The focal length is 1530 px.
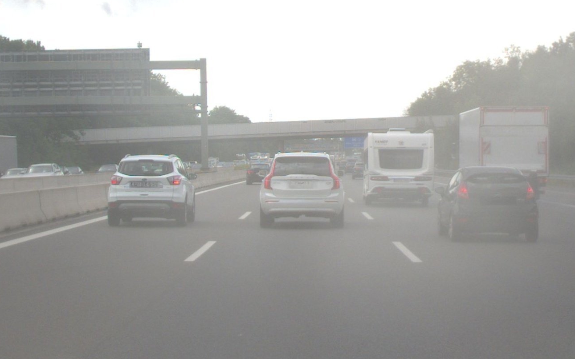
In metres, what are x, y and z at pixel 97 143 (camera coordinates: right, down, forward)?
(-4.15, -0.79, 33.49)

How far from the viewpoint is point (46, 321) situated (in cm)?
1456

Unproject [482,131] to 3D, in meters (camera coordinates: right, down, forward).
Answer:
(6.92, -1.72, 54.19)

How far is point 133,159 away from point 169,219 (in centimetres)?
155

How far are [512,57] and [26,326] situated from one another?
41.4 metres

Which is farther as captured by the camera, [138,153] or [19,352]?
[138,153]

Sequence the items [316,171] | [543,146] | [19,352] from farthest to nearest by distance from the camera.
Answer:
[543,146] > [316,171] > [19,352]

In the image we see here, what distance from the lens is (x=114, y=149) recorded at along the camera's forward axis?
111 feet

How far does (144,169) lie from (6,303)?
1719 centimetres

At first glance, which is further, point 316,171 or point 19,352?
point 316,171

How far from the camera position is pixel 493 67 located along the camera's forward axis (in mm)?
54018

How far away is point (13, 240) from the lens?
28.6 metres

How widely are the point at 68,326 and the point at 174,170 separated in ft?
64.4

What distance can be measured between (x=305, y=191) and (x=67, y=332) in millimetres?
19807

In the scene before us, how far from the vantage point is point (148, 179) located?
1325 inches

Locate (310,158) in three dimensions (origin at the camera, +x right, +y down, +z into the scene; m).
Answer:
(0.50, -0.46, 33.26)

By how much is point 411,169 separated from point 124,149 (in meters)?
18.7

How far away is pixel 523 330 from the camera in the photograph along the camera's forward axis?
1384 centimetres

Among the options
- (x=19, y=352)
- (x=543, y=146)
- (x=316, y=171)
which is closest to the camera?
(x=19, y=352)

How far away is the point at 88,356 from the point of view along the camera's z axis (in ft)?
39.0

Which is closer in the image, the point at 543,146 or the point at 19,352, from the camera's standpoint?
the point at 19,352

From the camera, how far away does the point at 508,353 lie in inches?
477

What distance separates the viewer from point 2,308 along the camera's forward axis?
15.7 m
